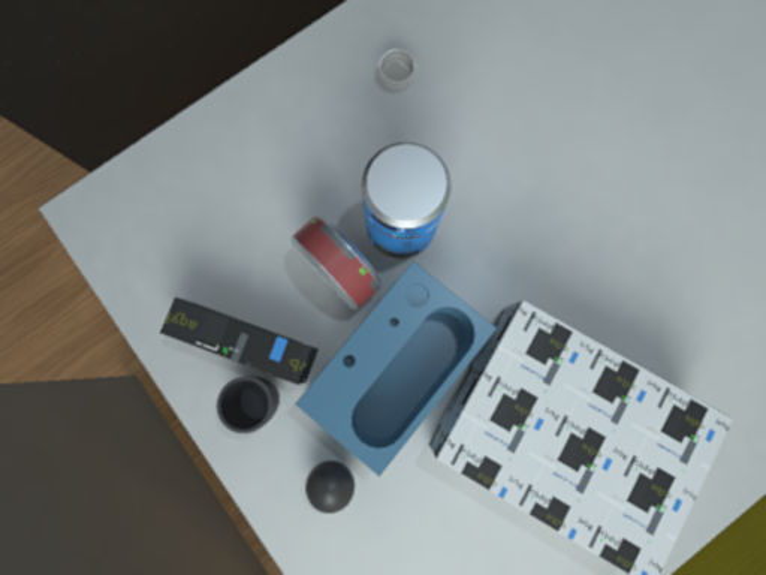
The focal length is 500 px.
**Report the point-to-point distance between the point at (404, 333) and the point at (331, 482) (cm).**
13.7

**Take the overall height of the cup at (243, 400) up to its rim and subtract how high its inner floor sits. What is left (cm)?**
4.7

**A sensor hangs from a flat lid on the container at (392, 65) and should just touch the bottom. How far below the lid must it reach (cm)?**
1.5

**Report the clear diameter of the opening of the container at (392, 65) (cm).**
3.2

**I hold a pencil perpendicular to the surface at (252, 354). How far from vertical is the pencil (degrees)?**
0

